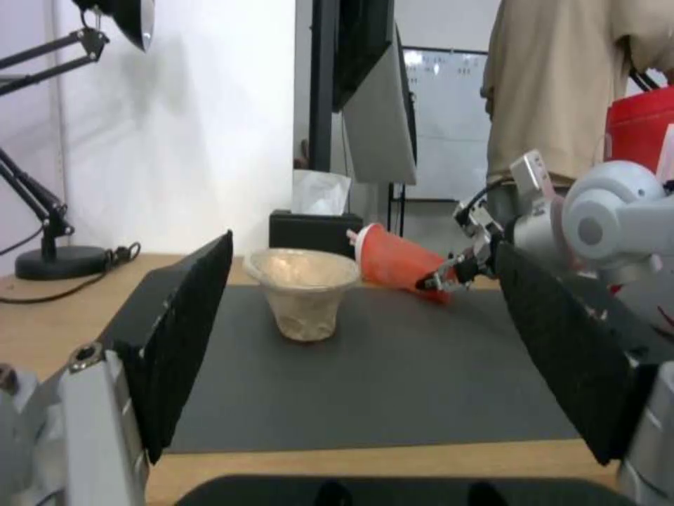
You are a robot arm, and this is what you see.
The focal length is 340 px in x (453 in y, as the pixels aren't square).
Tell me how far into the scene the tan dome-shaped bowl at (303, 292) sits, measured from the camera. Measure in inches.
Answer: 14.4 inches.
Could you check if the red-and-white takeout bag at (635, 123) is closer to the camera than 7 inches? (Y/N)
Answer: N.
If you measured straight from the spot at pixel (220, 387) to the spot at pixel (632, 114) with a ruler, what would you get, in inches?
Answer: 23.5 inches.
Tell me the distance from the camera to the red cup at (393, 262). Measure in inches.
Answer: 24.3 inches.
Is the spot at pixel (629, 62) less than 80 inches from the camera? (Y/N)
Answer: Y.
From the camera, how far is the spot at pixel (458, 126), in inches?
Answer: 105.7 inches.
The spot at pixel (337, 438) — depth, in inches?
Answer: 11.2 inches.
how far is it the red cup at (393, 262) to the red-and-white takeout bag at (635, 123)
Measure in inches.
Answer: 14.8 inches.
